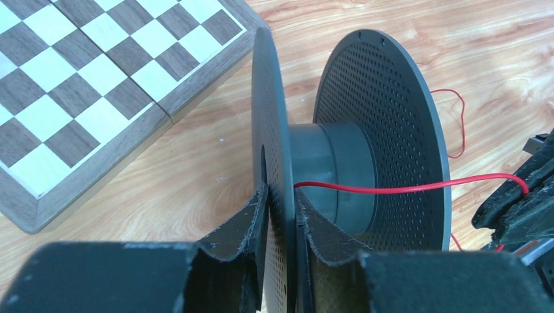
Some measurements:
(1) Can you tell if point (76, 47) is closer to the camera than point (279, 26)?
Solution: Yes
(2) Taking depth into account, what's the distance between point (76, 47) and point (279, 26)? (Unit: cm)
Solution: 20.7 centimetres
(3) What distance separates point (211, 121) from the camera? (Unit: cm)
Solution: 29.4 centimetres
